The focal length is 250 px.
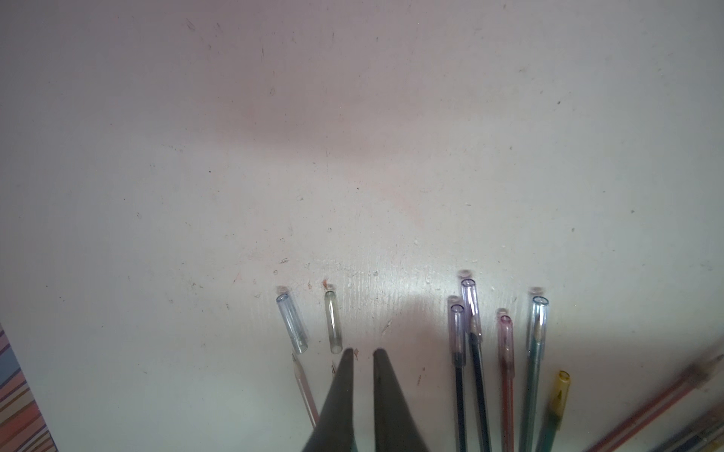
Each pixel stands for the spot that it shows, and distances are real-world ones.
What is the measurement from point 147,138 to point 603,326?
1.150 feet

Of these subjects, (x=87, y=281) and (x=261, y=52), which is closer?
(x=261, y=52)

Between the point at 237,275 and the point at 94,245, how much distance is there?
11.8cm

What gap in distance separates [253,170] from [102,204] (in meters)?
0.12

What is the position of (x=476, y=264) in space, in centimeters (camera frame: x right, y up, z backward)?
(8.0, -2.8, -18.1)

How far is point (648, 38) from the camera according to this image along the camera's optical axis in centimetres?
14.0

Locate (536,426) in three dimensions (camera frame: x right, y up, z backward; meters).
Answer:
(0.145, -0.162, -0.213)

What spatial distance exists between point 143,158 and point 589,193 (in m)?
0.30

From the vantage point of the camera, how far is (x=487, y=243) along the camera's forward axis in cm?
17.6

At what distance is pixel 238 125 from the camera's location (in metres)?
0.17

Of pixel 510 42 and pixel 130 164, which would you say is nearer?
pixel 510 42

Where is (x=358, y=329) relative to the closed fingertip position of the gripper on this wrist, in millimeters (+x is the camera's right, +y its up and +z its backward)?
(-4, -30, -107)

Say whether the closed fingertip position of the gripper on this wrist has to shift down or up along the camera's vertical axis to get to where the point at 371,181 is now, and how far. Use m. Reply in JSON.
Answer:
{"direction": "up", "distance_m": 0.076}

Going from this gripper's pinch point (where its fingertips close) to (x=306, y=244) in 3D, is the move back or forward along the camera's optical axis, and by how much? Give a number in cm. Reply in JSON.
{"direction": "forward", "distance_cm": 9.2}

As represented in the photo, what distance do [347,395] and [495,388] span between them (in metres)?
0.19

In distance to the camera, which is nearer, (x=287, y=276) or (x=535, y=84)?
(x=535, y=84)

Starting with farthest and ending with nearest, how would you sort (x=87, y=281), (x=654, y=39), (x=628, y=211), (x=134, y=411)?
(x=134, y=411)
(x=87, y=281)
(x=628, y=211)
(x=654, y=39)

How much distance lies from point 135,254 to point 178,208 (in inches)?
2.25

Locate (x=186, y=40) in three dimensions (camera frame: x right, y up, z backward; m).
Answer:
(-0.111, 0.107, -0.158)

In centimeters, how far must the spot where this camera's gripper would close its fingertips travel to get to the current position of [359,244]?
9.5

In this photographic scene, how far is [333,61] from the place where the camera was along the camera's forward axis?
15.5 cm

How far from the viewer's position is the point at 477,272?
18.2cm

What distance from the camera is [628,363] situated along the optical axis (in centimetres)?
19.2

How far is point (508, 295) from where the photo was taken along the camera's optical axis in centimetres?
18.5

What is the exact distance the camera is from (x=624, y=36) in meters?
0.14

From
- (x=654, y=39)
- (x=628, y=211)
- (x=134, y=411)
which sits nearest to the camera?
(x=654, y=39)

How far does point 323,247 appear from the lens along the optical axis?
18.7 cm
